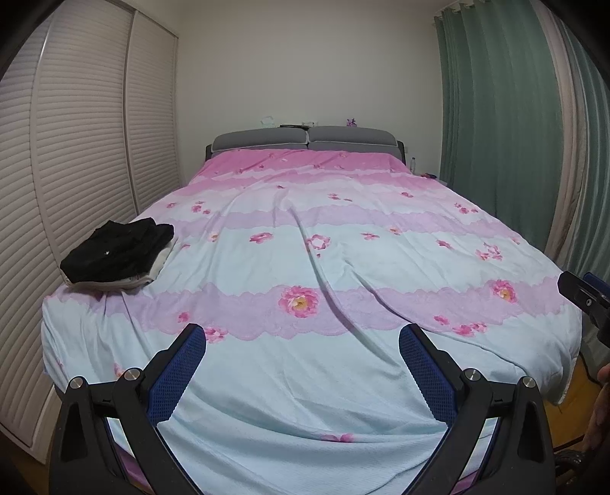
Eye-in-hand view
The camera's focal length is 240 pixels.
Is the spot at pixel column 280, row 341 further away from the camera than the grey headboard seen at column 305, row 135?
No.
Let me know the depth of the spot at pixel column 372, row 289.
18.8 in.
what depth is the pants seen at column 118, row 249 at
17.6 in.
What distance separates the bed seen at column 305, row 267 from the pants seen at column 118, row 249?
18.6 in.
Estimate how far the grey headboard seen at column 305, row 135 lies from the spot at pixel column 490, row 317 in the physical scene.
83.1 in.
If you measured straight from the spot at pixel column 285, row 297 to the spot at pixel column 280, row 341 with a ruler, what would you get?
4.5 in.
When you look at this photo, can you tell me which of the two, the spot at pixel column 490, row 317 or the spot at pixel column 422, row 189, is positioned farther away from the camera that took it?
The spot at pixel column 422, row 189.
